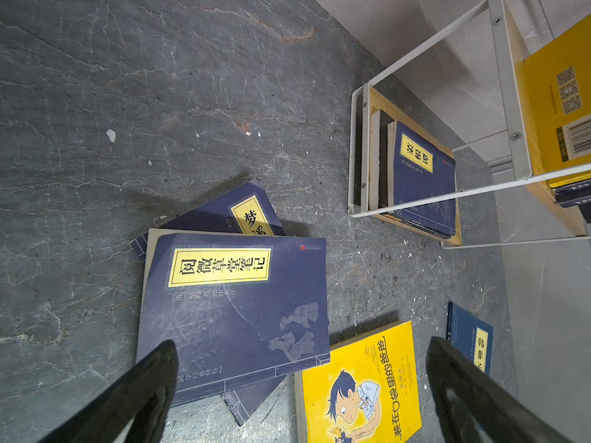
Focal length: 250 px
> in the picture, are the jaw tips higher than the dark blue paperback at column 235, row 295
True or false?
false
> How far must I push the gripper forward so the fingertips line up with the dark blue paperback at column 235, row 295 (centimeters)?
11.5
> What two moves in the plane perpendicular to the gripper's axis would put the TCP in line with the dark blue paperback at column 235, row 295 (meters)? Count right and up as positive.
-0.061, -0.080
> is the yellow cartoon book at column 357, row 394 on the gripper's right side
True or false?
true
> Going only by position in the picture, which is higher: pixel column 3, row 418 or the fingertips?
the fingertips
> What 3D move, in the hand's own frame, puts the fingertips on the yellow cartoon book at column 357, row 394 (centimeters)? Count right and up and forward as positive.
6.7, -23.1, 11.6
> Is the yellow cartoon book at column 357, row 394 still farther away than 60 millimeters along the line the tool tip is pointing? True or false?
true
